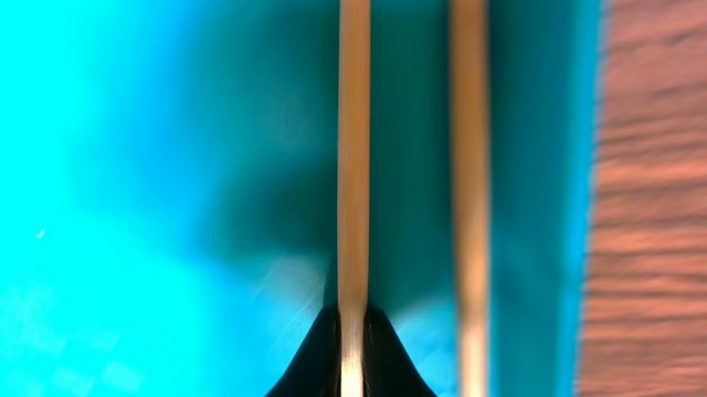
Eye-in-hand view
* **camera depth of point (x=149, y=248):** 9cm.
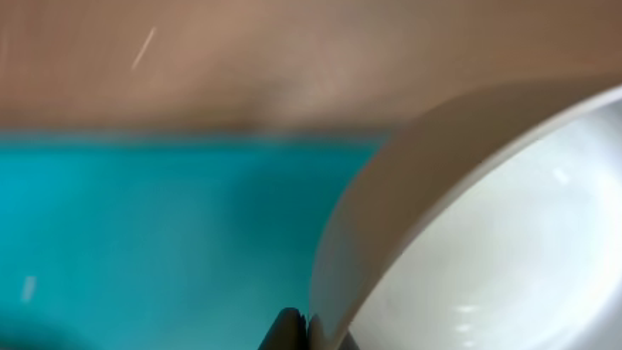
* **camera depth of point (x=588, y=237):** 13cm.
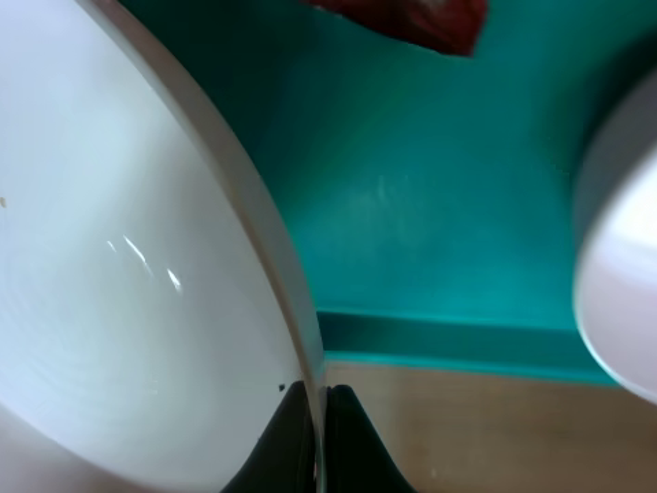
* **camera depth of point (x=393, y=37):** 13cm.
